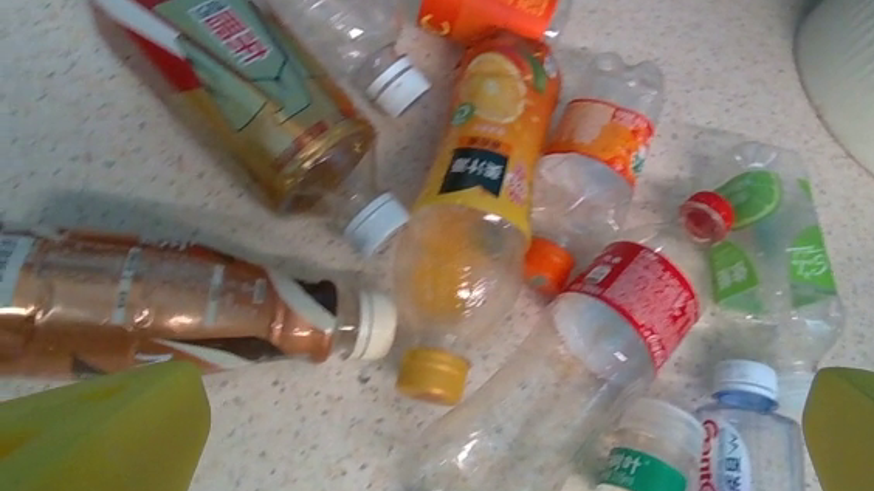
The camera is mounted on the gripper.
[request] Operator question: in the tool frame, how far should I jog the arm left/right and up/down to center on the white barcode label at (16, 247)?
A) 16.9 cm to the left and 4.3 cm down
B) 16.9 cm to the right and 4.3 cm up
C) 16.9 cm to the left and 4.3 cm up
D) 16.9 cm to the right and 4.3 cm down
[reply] A
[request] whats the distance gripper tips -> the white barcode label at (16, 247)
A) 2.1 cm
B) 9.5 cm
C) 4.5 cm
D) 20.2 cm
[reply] D
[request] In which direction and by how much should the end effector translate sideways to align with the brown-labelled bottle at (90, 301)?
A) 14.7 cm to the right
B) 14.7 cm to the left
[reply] B
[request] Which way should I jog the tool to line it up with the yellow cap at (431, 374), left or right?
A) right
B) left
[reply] B
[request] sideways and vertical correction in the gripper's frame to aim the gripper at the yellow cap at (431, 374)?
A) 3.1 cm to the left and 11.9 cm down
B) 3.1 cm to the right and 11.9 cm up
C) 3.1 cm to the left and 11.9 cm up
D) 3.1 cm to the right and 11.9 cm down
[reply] A
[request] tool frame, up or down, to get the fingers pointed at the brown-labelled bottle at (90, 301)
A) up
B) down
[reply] B
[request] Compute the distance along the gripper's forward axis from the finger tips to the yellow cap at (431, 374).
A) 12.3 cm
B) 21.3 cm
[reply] A
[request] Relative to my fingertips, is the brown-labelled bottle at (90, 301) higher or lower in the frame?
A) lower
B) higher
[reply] B
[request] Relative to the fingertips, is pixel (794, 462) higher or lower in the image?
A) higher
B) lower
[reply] B
